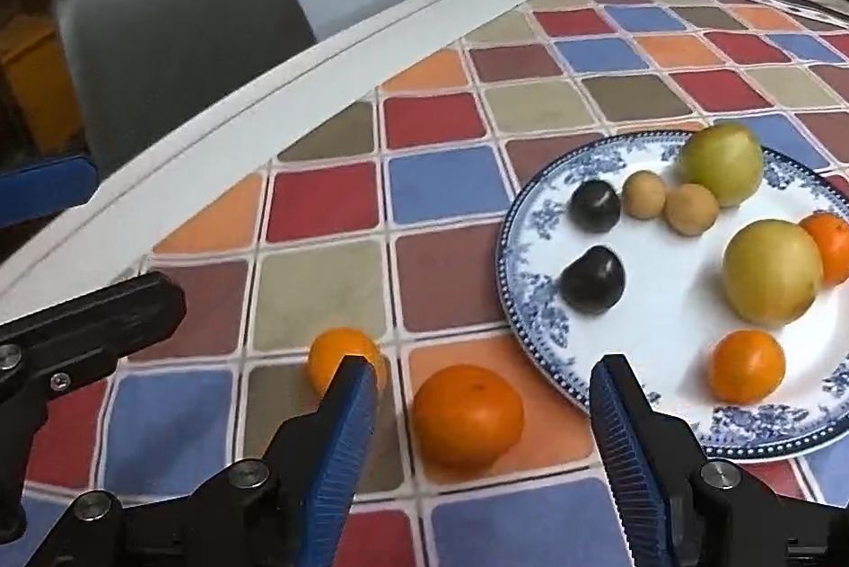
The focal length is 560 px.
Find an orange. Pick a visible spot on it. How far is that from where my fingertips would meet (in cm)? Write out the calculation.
Where the fingertips would meet: at (487, 372), depth: about 12.9 cm
Orange: at (467, 414), depth: about 18.8 cm
Forward = object depth - fingertip depth = 18.8 - 12.9 = 5.9 cm
Right of the fingertips: about -0.7 cm
Down from the fingertips: about 3.2 cm
Straight-line distance = sqrt(forward^2 + right^2 + down^2) = sqrt(5.9^2 + (-0.7)^2 + 3.2^2) = 6.7 cm
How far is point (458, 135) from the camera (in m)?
0.376
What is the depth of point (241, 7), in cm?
75.5
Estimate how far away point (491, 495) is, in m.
0.195
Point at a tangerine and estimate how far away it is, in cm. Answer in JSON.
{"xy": [835, 239], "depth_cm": 23.7}
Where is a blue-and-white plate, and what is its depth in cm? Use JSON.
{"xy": [845, 345], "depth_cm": 22.0}
